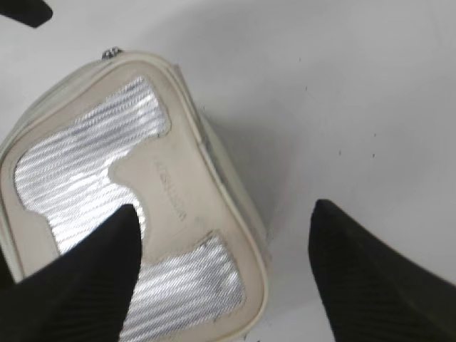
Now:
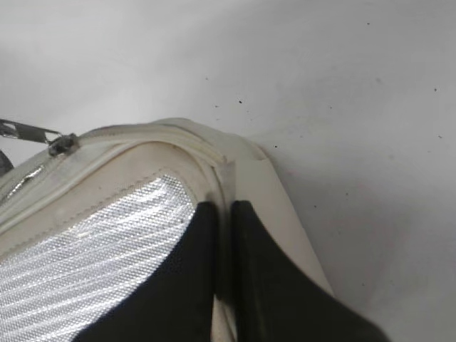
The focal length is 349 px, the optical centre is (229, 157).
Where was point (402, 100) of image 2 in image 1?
[287, 70]
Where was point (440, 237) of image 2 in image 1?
[321, 155]
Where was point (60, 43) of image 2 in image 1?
[48, 51]
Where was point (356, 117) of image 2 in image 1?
[261, 84]
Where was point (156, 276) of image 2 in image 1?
on the gripper
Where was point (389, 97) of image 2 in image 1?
[280, 69]
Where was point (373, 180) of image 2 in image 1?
[276, 123]
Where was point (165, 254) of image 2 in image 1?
[142, 122]
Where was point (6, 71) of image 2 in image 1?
[2, 74]
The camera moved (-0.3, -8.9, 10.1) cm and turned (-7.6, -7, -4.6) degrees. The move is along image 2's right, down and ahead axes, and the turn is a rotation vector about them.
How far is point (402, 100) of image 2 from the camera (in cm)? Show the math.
In image 1: (287, 70)
Lens distortion: small
Corrected for the turn = (287, 70) rotated by (7.6, 7, 4.6) degrees = (345, 22)
Disparity in y = 22 − 100 = -78 px
Pixels from centre = 22 − 157 = -135 px
Depth = (focal length × move down − pixels from centre × move ahead) / disparity = (349 × (-8.9) − (-135) × 10.1) / (-78) = (-3106.1 − (-1363.5)) / (-78) = -1742.6 / (-78) = 22.3 cm
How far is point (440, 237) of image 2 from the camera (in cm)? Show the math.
In image 1: (321, 155)
Lens distortion: small
Corrected for the turn = (321, 155) rotated by (7.6, 7, 4.6) degrees = (371, 117)
Disparity in y = 117 − 237 = -120 px
Pixels from centre = 117 − 157 = -40 px
Depth = (focal length × move down − pixels from centre × move ahead) / disparity = (349 × (-8.9) − (-40) × 10.1) / (-120) = (-3106.1 − (-404)) / (-120) = -2702.1 / (-120) = 22.5 cm
